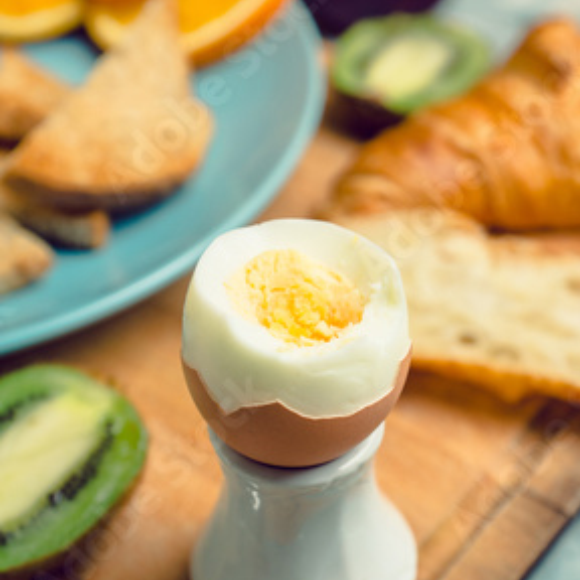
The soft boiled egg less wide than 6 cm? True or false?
true
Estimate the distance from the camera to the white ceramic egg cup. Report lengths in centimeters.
36.1
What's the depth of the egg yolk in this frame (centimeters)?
33.3
